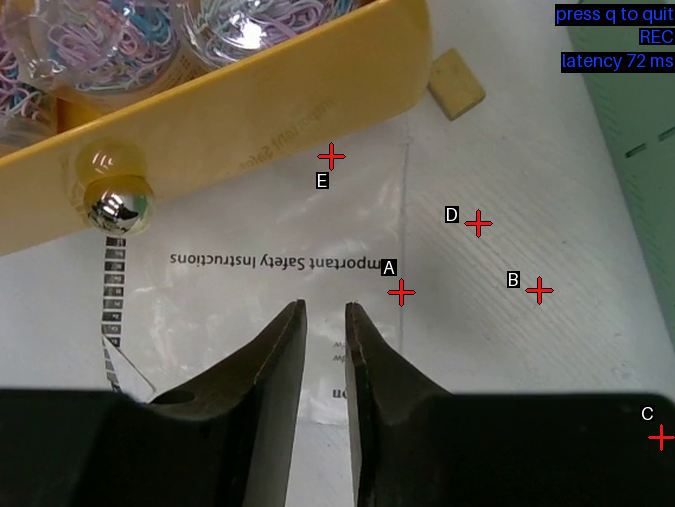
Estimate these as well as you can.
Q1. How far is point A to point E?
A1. 9.1 centimetres

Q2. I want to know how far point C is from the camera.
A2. 3.2 centimetres

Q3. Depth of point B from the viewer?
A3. 25.6 centimetres

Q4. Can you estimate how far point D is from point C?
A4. 24.0 centimetres

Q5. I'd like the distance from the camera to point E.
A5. 28.0 centimetres

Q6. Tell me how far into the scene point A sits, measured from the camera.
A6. 27.2 centimetres

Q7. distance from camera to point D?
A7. 26.3 centimetres

